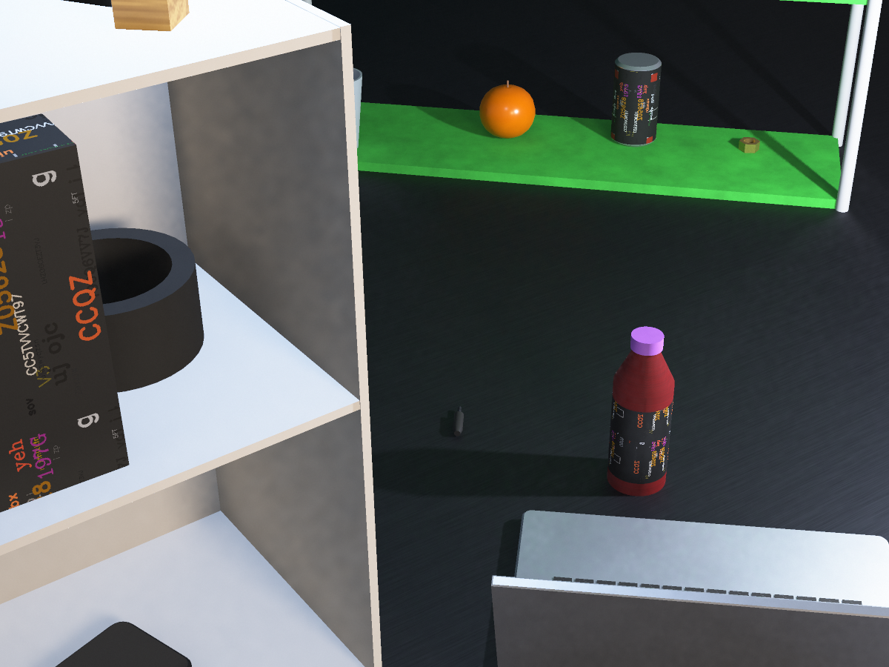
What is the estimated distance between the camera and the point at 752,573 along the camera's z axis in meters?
1.193

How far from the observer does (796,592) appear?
1172 millimetres

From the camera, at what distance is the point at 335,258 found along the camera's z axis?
68.9 centimetres

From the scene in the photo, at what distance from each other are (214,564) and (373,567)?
0.177 meters

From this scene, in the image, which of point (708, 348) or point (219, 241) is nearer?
point (219, 241)

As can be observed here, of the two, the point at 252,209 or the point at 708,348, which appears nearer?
the point at 252,209

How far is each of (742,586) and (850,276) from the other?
0.616 meters

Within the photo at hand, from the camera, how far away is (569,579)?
46.74 inches

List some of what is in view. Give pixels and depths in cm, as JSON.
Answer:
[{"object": "bottle", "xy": [641, 416], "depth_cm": 125.8}, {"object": "plug", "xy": [458, 422], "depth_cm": 139.7}]

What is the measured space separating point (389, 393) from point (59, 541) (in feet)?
1.984

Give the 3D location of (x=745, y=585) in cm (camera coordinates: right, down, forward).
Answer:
(26.2, 21.9, 118.0)

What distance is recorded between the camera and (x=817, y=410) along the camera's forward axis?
1424 millimetres

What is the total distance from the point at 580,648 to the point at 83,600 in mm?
356

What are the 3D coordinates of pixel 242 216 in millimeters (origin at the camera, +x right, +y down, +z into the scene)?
(-114, -66, 768)

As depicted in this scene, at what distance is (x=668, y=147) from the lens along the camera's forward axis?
6.465ft

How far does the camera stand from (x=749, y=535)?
1237 mm

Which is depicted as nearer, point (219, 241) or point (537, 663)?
point (219, 241)

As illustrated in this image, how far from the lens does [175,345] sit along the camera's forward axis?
73.7 cm
